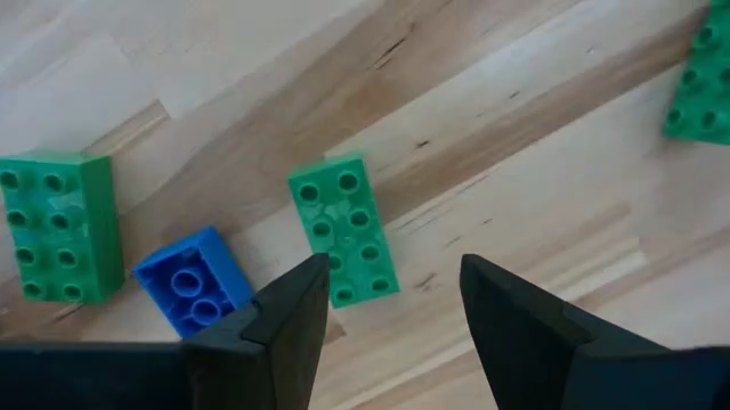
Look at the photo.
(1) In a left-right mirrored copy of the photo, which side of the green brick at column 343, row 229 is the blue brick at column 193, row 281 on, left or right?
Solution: right
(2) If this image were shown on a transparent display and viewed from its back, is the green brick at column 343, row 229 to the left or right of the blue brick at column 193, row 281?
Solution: left
